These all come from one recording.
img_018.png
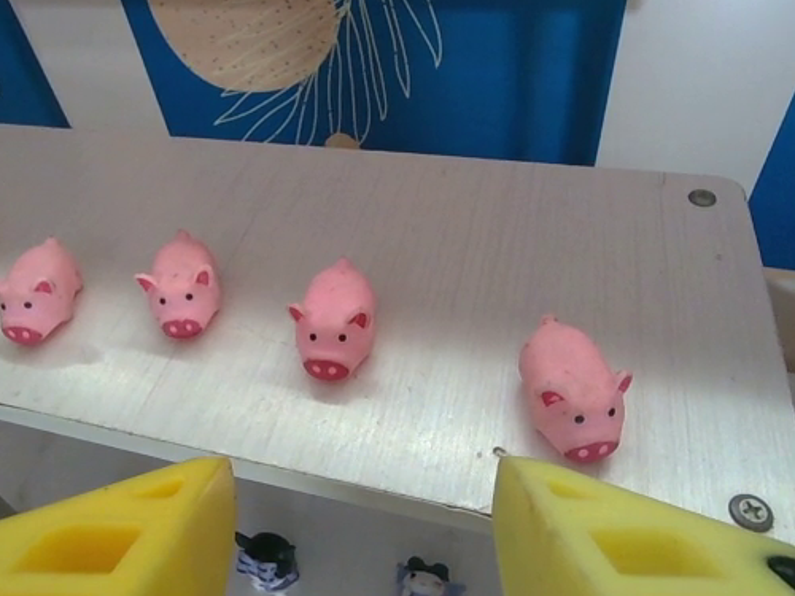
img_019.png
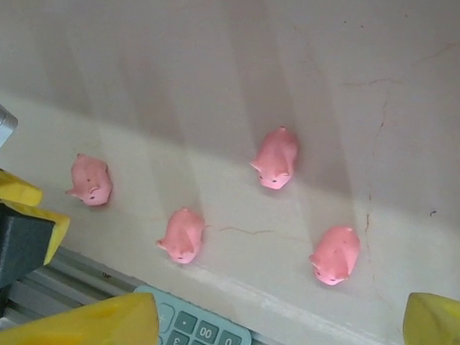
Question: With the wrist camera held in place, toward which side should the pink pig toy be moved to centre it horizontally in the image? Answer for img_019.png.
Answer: left

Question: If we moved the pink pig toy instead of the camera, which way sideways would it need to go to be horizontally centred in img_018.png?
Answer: left

